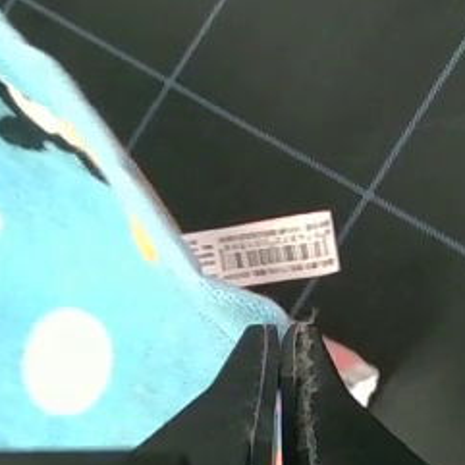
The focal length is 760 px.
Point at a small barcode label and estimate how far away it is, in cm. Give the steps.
Pixel: (280, 249)
Edges: (258, 223), (268, 282)
Size in pixels = √((268 − 258)² + (282 − 223)²) = 60 px
Real size ≈ 2.5 cm
Distance = focal length × real size ÷ size in pixels = 760 × 2.5 ÷ 60 = 31.7 cm
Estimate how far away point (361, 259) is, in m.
0.311
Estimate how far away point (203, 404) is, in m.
0.103
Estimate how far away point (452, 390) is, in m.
0.293
